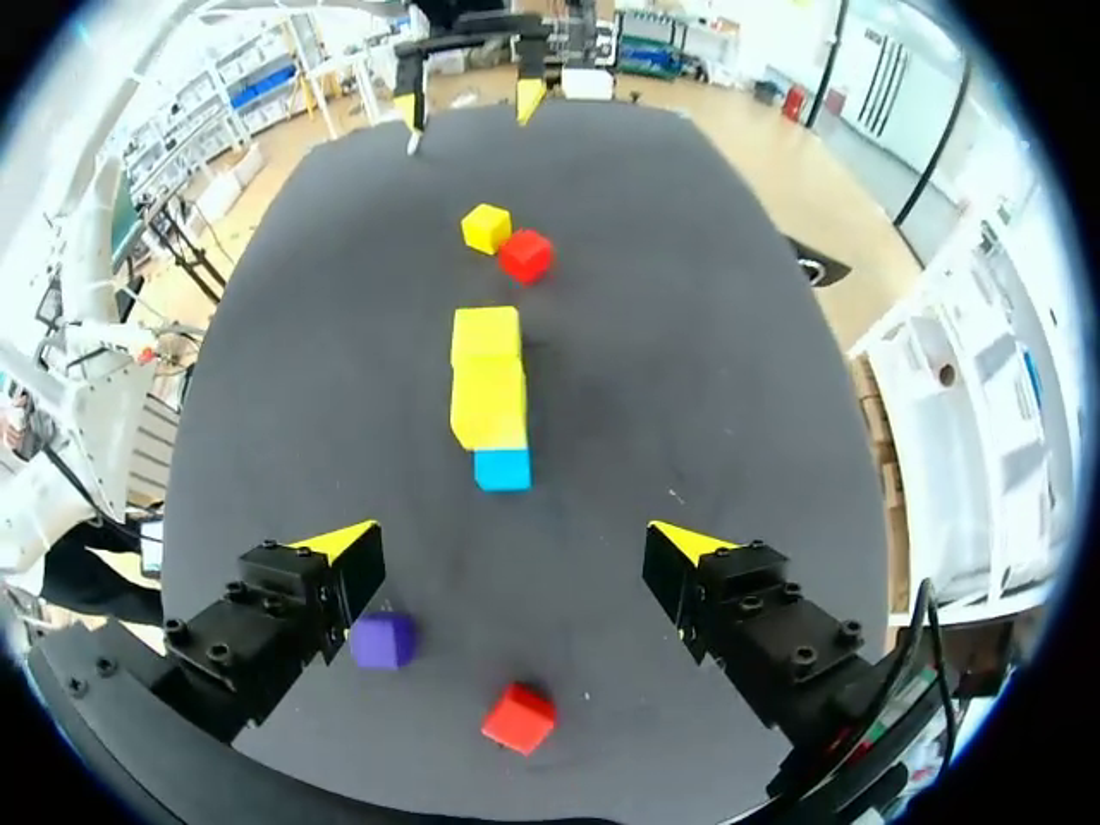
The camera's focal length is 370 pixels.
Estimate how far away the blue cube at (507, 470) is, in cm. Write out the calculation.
Physical span ≈ 3.1 cm
Opposite edges: (475, 470), (530, 470)
Span in the image = 530 - 475 = 55 px
Distance = focal length · physical span / span in the image = 370 · 3.1 / 55 = 20.9 cm
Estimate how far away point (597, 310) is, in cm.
27.5
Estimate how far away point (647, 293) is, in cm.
28.0
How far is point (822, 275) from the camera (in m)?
0.60
